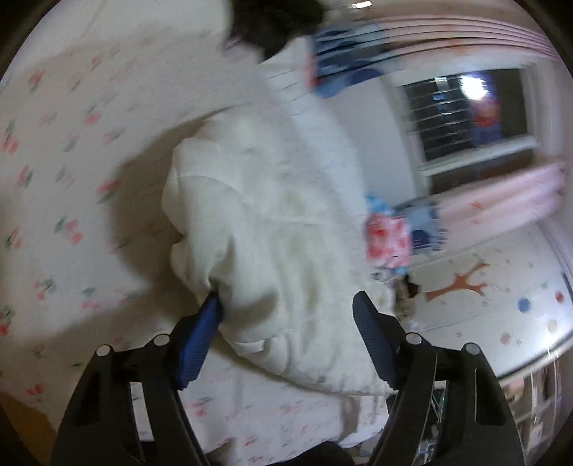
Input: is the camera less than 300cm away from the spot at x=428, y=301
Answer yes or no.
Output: Yes.
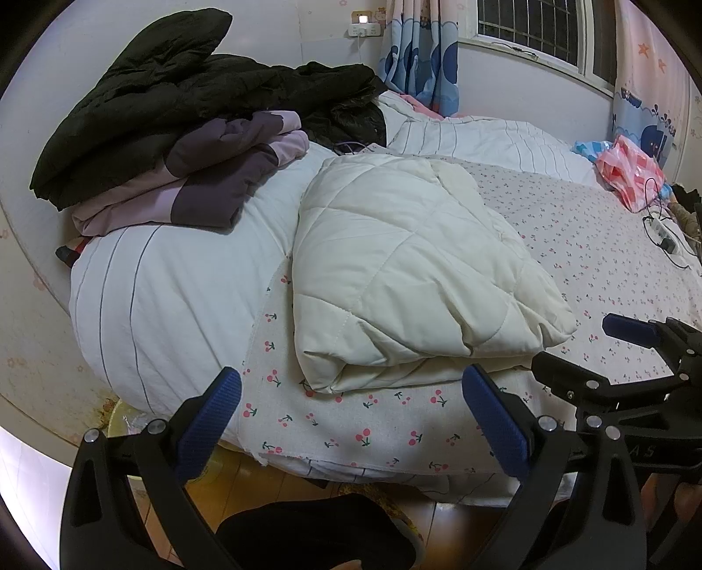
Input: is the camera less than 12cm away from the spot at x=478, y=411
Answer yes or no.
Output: Yes.
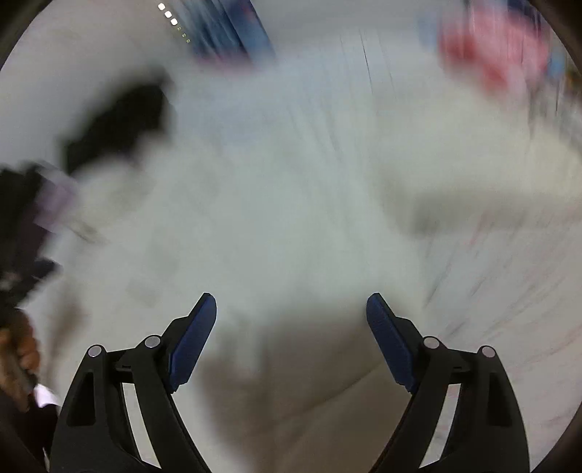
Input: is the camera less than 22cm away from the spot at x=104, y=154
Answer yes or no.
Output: No.
